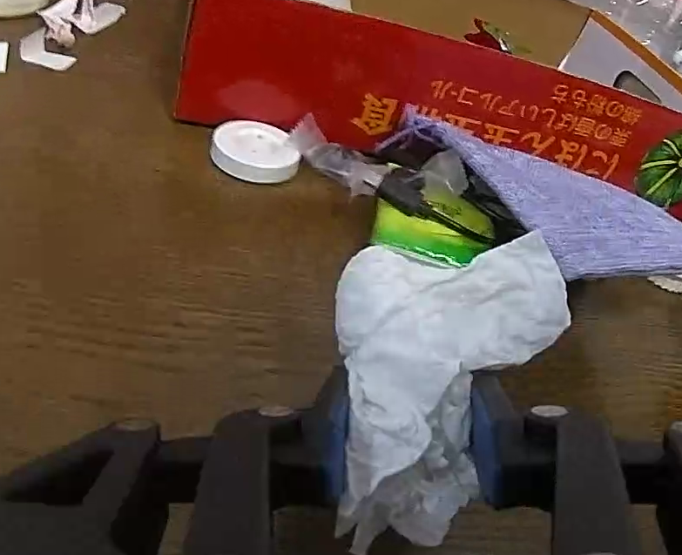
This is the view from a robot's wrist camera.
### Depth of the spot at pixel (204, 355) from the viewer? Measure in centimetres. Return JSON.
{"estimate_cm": 20.1}

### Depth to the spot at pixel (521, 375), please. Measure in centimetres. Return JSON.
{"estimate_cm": 23.2}

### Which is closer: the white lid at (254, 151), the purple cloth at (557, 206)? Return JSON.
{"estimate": "purple cloth"}

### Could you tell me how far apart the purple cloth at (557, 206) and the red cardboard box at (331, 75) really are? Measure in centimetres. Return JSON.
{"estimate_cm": 12.3}

